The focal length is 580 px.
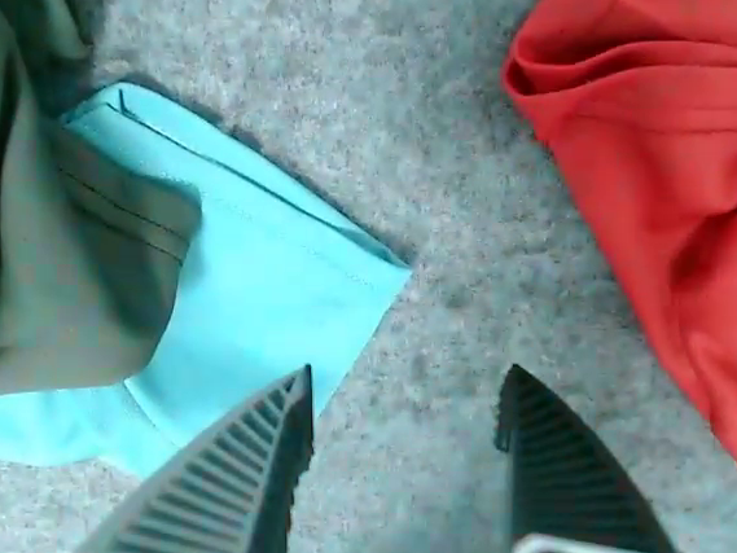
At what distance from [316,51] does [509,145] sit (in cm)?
6.7

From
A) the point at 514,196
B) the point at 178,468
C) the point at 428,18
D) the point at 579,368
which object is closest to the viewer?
the point at 178,468

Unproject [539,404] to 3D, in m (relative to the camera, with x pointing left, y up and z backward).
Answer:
(-0.032, -0.024, -0.111)

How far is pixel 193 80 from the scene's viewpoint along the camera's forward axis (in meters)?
0.18

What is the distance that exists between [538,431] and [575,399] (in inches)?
5.25

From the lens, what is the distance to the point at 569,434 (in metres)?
0.10

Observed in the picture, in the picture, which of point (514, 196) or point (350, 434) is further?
point (350, 434)

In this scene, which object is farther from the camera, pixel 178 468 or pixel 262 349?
pixel 262 349

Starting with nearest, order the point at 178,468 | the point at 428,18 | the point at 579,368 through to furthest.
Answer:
the point at 178,468, the point at 428,18, the point at 579,368

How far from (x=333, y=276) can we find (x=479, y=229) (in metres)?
0.05

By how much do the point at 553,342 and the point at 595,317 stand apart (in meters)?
0.02

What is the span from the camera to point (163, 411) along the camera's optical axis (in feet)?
0.63

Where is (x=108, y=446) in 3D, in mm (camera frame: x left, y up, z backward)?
(85, -56, -191)

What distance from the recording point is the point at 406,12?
0.566 feet

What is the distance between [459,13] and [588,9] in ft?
0.12

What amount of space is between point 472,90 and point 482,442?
0.432ft

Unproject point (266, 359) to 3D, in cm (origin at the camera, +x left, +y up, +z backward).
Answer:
(3.5, -2.9, -20.0)

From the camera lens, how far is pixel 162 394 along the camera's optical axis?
0.19m

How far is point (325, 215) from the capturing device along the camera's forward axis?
0.621 ft

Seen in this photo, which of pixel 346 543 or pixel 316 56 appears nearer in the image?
pixel 316 56

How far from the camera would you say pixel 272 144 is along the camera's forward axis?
7.24 inches

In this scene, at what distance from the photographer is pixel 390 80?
0.588ft

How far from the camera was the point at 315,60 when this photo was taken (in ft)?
0.58
